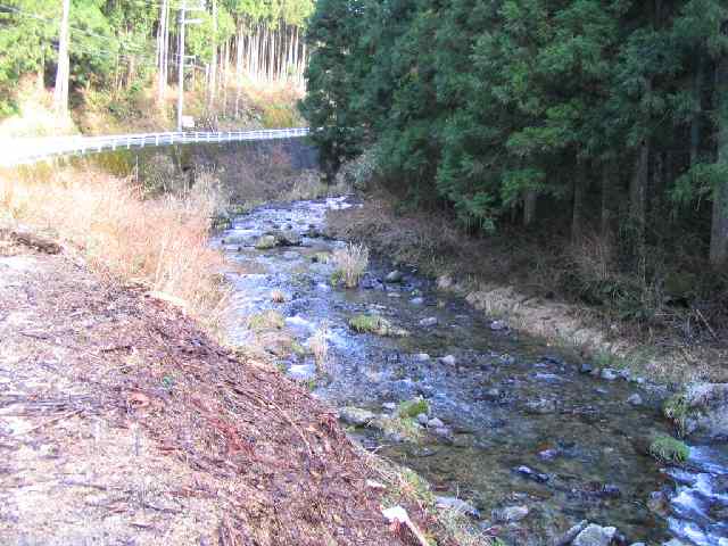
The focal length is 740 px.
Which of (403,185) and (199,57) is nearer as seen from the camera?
(403,185)

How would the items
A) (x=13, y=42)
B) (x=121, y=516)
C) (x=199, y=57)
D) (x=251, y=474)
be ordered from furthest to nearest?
1. (x=199, y=57)
2. (x=13, y=42)
3. (x=251, y=474)
4. (x=121, y=516)

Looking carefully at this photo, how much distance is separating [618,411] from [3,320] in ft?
24.6

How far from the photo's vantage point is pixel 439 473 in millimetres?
7457

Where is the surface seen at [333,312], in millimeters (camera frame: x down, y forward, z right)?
(761, 14258, -584)

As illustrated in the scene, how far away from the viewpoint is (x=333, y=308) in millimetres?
14539

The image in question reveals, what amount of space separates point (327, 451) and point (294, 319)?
8523mm

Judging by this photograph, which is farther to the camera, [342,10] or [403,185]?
[342,10]

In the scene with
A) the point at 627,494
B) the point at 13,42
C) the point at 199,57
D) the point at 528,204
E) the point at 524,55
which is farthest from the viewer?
the point at 199,57

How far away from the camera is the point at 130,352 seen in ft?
17.7

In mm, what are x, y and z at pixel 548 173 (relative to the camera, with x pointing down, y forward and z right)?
(-2044, 15109, 3796)

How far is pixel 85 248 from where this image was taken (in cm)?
908

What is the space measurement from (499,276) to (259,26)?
57158 mm

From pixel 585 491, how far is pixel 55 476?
5406 mm

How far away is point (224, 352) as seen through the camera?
6.18 m

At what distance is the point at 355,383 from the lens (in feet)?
33.4

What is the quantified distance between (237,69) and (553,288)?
50.2 metres

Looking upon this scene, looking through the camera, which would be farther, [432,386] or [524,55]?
[524,55]

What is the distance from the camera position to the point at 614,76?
12422mm

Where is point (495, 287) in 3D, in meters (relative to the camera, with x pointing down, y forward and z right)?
(0.31, 15.80, 2.82)

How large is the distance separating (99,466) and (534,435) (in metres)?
6.18

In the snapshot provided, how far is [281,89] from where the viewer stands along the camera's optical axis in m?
63.5

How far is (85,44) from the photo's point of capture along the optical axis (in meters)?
36.5
